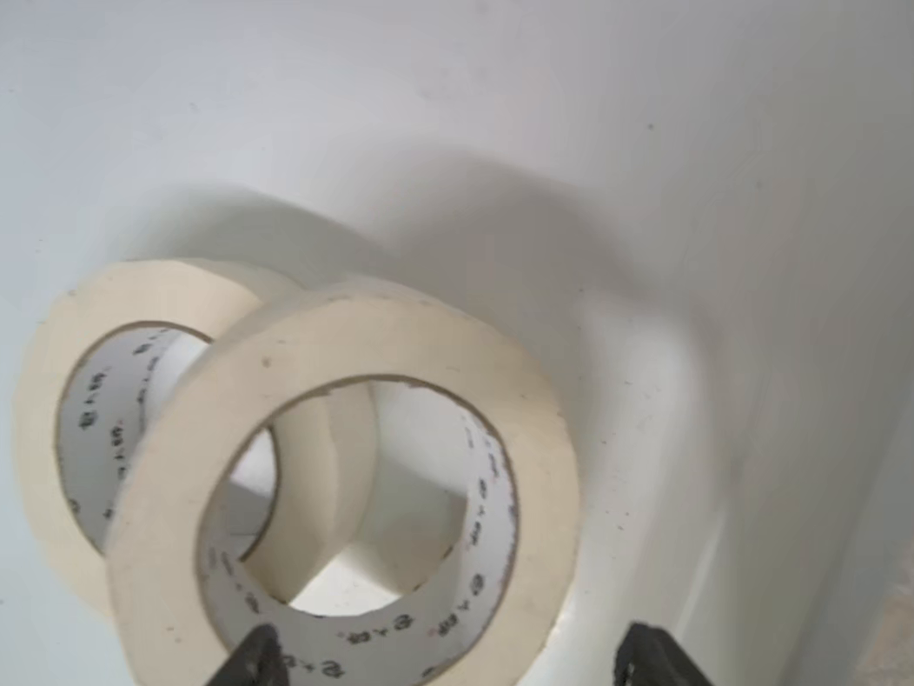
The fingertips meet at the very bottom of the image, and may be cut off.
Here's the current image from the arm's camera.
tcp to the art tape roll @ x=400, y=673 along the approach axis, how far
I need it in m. 0.041 m
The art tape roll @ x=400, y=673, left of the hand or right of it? left
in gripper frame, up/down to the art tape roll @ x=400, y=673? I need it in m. 0.060 m down
